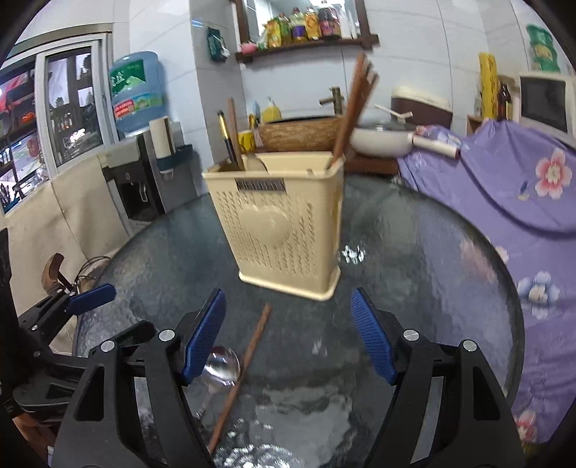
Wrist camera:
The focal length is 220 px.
Question: What is the distance between the camera and the beige slotted utensil holder at x=284, y=223? In cm, please. Use a full sentence.
Answer: The camera is separated from the beige slotted utensil holder at x=284, y=223 by 21.4 cm.

Question: Find the distance between the spot at x=310, y=220 and the camera. In cm, please. Use a full sentence.
Answer: From the viewpoint of this photo, the spot at x=310, y=220 is 20.0 cm away.

Question: distance camera the steel spoon at x=220, y=367
In cm, please. Use a full sentence.
Answer: The z-distance from the camera to the steel spoon at x=220, y=367 is 17.5 cm.

Question: What's the z-distance of the brown chopstick at x=254, y=342 from the camera? In cm, please. Use a full sentence.
Answer: Looking through the camera, the brown chopstick at x=254, y=342 is about 21.9 cm away.

Question: which of the spot at x=356, y=342 and the spot at x=356, y=49 does the camera see from farther away
Use a full sentence.
Answer: As for the spot at x=356, y=342 and the spot at x=356, y=49, the farther away is the spot at x=356, y=49.

